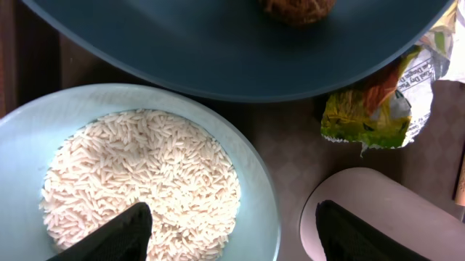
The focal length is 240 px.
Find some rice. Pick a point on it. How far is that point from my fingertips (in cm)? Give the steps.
Where the fingertips would meet: at (231, 214), depth ≈ 9.5 cm
Rice: at (142, 156), depth ≈ 11.4 cm
Forward = object depth − fingertip depth = 11.4 − 9.5 = 1.9 cm
Right of the fingertips ≈ -4.3 cm
Down from the fingertips ≈ -2.1 cm
Straight-line distance = √(forward² + right² + down²) = √(1.9² + (-4.3)² + (-2.1)²) = 5.1 cm
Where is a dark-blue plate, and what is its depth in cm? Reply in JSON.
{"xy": [207, 47], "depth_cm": 11.2}
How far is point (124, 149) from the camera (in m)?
0.111
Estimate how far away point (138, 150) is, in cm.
11.3
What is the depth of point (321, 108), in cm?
14.0
